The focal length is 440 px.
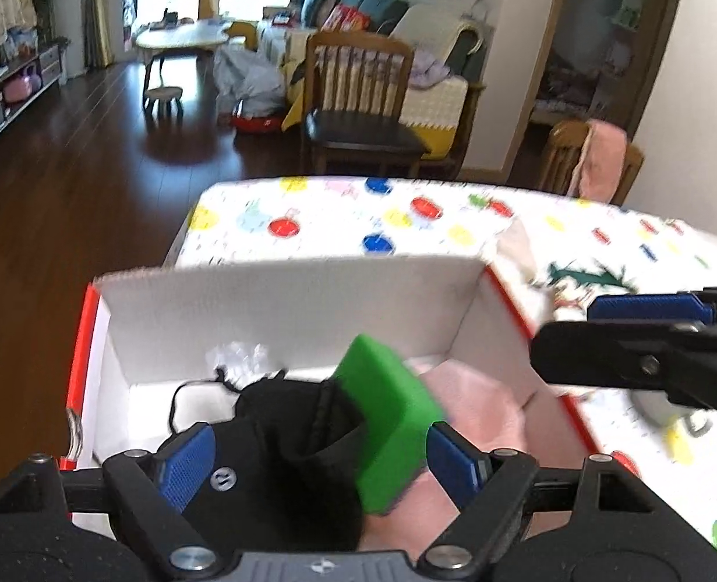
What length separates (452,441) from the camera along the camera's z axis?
116 mm

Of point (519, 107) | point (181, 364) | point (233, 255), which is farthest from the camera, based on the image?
point (519, 107)

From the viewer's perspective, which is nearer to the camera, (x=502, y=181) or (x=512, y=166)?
(x=502, y=181)

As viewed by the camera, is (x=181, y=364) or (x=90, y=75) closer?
(x=181, y=364)

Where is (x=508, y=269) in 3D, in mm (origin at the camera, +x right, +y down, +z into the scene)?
(174, -26, 487)

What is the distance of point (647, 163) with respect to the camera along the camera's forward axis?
114.4 cm

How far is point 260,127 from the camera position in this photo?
2280 millimetres

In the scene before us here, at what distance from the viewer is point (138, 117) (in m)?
2.468

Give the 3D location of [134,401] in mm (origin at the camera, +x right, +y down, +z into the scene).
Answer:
(-168, 82, 291)

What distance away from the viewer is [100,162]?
197.0 cm

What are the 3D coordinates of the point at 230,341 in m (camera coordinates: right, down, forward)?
(-0.090, 0.035, 0.298)

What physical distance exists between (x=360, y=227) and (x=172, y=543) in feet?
1.533

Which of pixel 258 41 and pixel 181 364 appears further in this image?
pixel 258 41

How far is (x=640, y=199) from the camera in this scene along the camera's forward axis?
1.198m

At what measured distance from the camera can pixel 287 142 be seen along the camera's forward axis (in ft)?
7.597

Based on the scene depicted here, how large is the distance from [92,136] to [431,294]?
2.698m

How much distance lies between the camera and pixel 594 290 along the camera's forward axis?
0.469 meters

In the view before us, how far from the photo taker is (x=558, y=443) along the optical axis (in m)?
0.231

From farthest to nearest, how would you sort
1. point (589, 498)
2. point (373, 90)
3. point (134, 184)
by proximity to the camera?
point (134, 184) → point (373, 90) → point (589, 498)

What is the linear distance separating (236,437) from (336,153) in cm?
135.9

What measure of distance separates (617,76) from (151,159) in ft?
10.218

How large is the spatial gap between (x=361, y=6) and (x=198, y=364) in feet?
10.987

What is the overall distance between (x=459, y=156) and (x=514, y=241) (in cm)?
180.6
